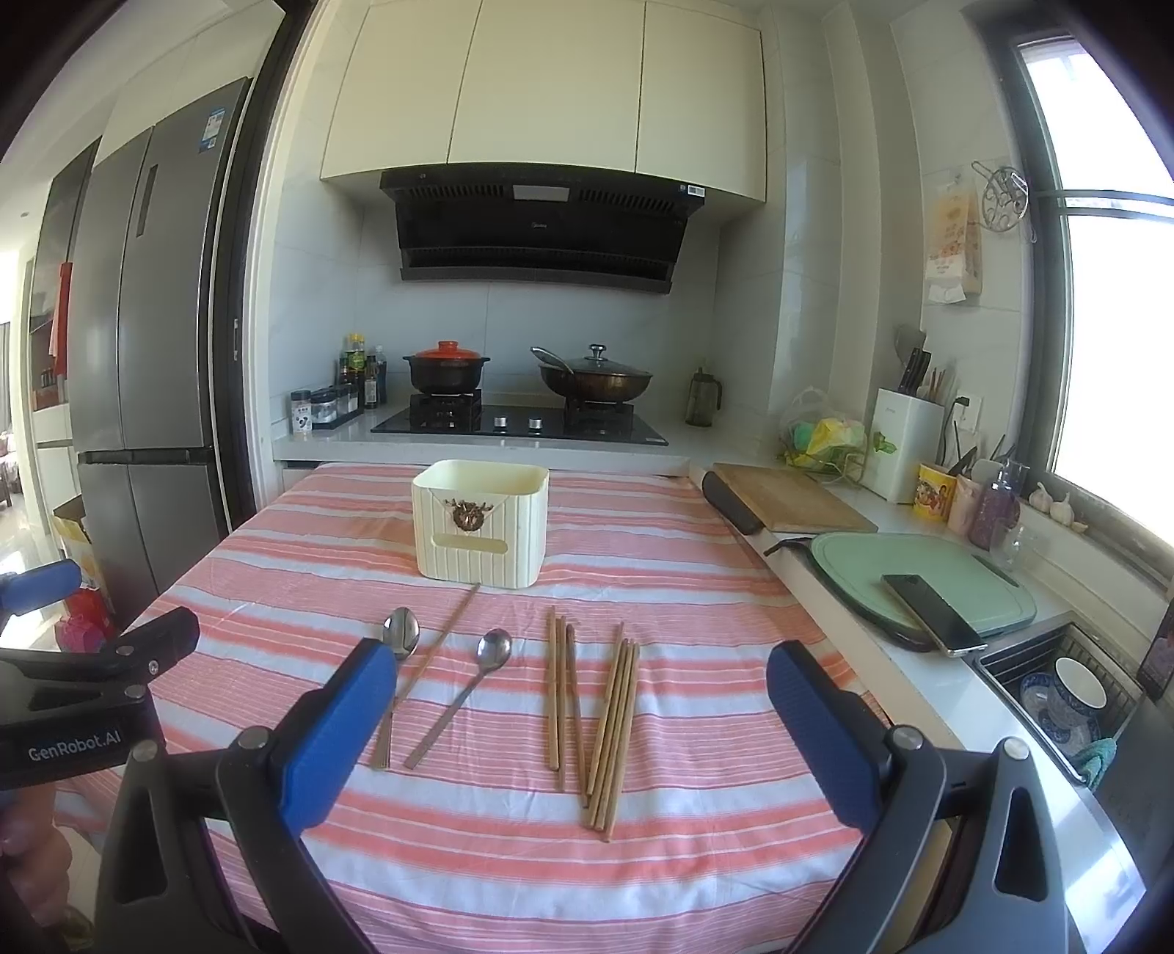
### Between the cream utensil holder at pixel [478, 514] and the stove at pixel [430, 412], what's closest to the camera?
the cream utensil holder

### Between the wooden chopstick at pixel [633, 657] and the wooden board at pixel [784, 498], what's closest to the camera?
the wooden chopstick

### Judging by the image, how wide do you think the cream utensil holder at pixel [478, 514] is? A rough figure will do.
about 16 centimetres

